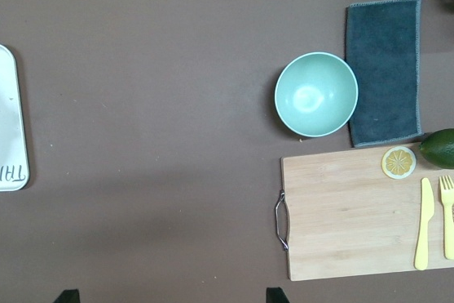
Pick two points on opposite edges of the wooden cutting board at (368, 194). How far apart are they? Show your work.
Physical span: about 23.6 cm
Opposite edges: (365, 148), (375, 273)
Apparent span = sqrt((375 - 365)^2 + (273 - 148)^2) = 125 px
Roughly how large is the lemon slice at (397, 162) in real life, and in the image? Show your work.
Physical span: about 6.0 cm
Opposite edges: (381, 162), (416, 162)
Apparent span = 416 - 381 = 35 px
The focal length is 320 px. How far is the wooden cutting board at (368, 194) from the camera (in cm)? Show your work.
Distance from the camera = focal length * physical span / apparent span = 320 * 23.6 / 125 = 60.4 cm
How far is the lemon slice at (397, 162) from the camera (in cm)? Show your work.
Distance from the camera = focal length * physical span / apparent span = 320 * 6.0 / 35 = 54.9 cm
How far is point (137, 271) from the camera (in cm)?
61.6
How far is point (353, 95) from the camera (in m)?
0.51
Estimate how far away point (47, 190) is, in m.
0.60
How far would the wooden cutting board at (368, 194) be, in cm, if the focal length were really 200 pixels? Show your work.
Distance from the camera = focal length * physical span / apparent span = 200 * 23.6 / 125 = 37.8 cm
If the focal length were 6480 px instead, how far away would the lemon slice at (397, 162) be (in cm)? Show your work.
Distance from the camera = focal length * physical span / apparent span = 6480 * 6.0 / 35 = 1110.9 cm
